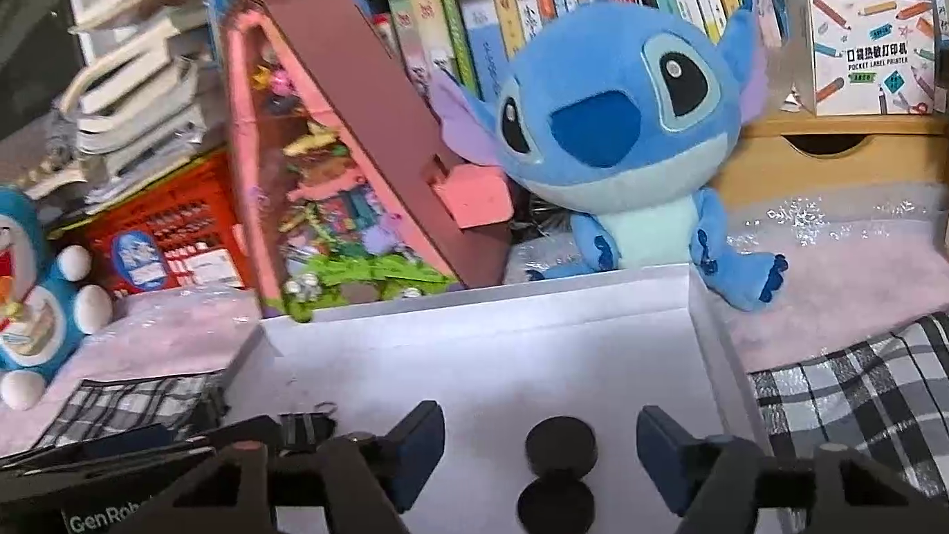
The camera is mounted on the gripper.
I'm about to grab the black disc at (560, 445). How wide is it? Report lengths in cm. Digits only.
3.3
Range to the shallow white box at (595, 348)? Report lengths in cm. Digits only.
28.7
